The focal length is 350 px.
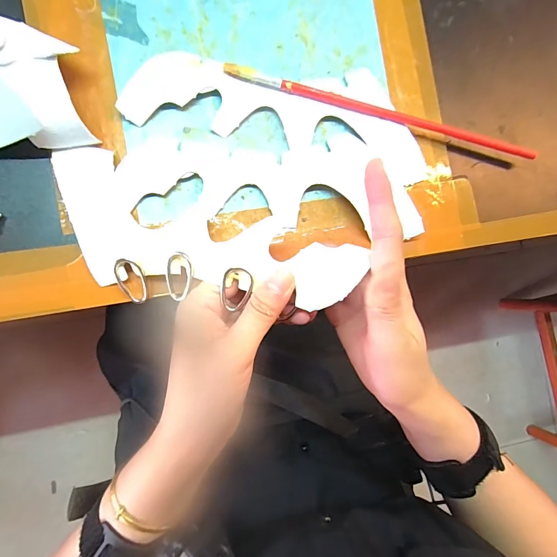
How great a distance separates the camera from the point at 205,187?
247 mm

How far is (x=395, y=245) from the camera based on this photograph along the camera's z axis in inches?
7.93

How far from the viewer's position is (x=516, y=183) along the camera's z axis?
292 mm

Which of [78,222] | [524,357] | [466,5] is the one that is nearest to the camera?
[78,222]

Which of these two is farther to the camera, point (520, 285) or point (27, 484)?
point (520, 285)

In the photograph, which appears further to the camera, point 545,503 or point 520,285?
point 520,285

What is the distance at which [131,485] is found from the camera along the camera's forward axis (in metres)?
0.207

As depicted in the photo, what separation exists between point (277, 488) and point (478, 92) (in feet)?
1.272

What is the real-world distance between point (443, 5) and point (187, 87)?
0.751 feet

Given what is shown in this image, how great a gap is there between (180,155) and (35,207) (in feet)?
0.344

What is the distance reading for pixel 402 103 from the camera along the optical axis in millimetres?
279

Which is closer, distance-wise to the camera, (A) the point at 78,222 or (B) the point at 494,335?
(A) the point at 78,222

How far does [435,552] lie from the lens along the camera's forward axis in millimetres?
214

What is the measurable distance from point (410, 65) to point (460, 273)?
3.140 feet

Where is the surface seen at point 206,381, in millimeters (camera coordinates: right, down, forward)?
(-41, 59, 198)

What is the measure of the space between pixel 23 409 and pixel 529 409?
5.047 ft

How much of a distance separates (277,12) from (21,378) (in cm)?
105.8

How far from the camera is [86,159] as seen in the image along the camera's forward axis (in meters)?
0.238

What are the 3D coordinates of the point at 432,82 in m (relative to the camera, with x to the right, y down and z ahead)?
(0.125, -0.159, 0.282)

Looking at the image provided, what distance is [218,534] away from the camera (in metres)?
0.233

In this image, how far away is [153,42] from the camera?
9.98 inches

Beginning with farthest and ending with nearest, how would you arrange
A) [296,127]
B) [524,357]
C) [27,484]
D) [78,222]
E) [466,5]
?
1. [524,357]
2. [27,484]
3. [466,5]
4. [296,127]
5. [78,222]

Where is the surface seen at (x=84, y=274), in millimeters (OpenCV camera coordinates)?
(-132, -3, 236)
